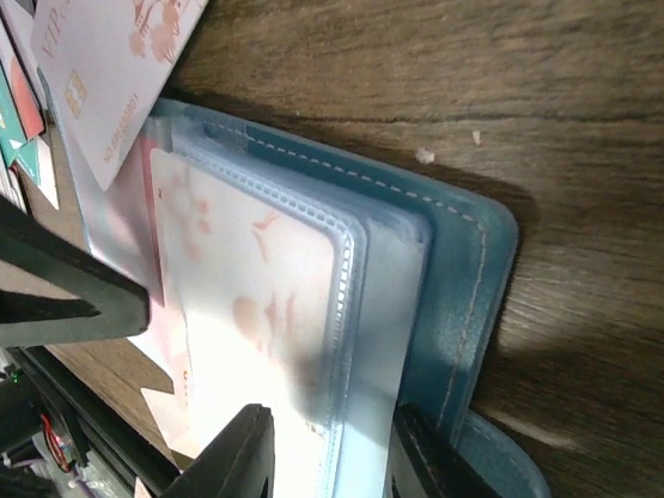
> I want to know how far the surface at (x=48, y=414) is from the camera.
Depth: 430 mm.
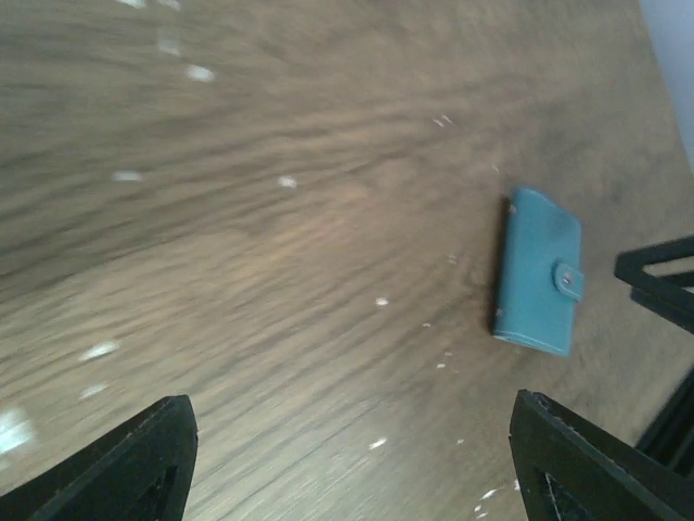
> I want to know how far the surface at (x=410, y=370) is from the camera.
Depth: 251 mm.
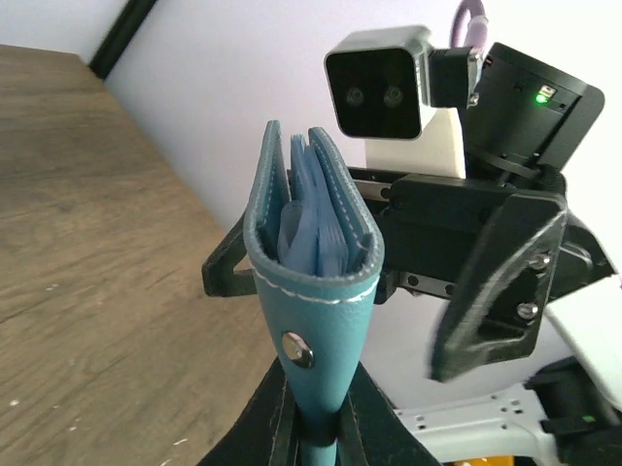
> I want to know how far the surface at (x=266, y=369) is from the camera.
Depth: 614 mm.
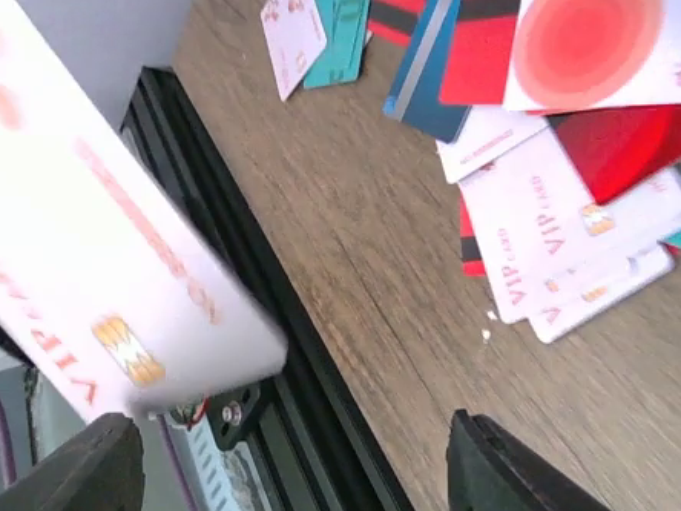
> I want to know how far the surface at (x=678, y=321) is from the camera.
Depth: 199 mm.
